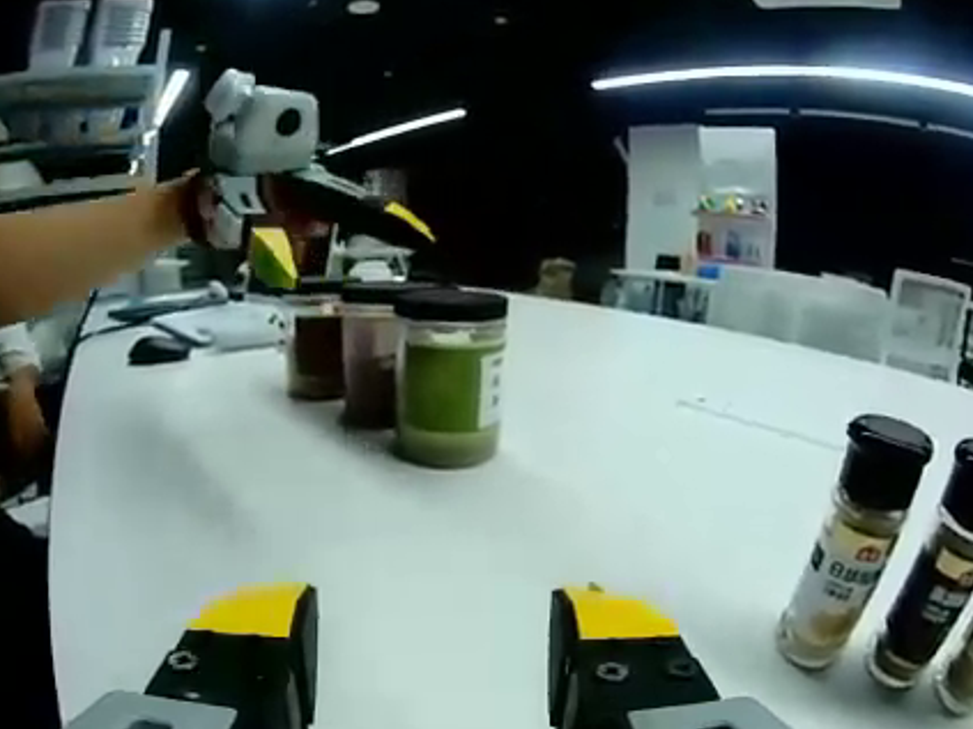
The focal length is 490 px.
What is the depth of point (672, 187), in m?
4.769
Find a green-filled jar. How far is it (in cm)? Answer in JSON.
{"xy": [454, 339], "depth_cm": 32.7}
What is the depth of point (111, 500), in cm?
27.3
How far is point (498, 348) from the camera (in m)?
0.341
